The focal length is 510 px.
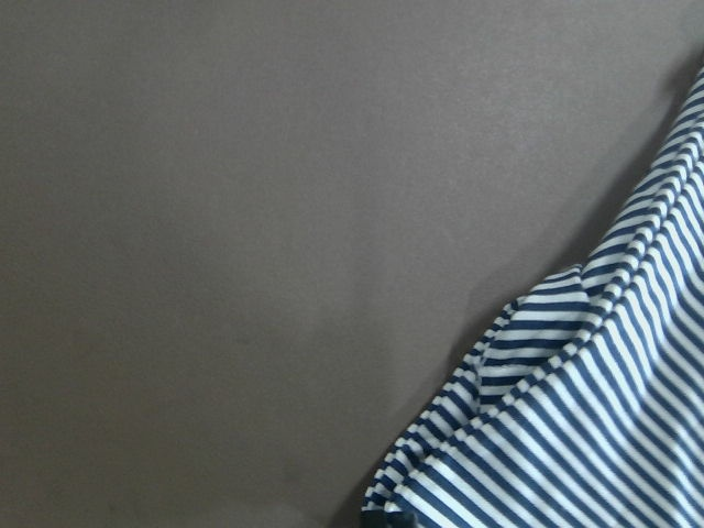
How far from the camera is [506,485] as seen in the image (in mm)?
167

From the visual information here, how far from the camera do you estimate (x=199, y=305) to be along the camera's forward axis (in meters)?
0.162

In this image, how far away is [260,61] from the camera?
0.566ft

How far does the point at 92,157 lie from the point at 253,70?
0.192 feet

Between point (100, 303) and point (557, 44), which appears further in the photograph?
point (557, 44)

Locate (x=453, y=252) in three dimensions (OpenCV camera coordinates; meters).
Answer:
(0.037, -0.005, 0.187)

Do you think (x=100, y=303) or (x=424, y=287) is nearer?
(x=100, y=303)

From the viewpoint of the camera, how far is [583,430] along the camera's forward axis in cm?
17.5

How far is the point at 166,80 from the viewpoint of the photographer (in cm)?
16.3

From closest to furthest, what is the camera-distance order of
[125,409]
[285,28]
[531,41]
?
1. [125,409]
2. [285,28]
3. [531,41]

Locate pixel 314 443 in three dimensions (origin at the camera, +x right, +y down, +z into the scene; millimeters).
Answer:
(-13, 58, 169)

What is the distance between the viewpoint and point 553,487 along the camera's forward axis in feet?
0.559

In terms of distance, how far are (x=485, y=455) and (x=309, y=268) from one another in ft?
0.277

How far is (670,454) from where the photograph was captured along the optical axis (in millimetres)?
187

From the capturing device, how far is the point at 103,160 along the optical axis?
0.515 ft

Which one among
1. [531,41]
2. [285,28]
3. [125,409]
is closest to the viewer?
[125,409]

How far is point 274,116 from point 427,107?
2.22 inches

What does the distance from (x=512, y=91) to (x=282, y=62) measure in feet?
0.290

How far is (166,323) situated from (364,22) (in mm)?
125

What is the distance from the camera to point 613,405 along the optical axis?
179mm

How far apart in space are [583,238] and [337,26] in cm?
12.3

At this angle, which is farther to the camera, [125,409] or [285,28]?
[285,28]

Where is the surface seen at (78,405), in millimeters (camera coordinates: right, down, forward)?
(-81, 41, 151)
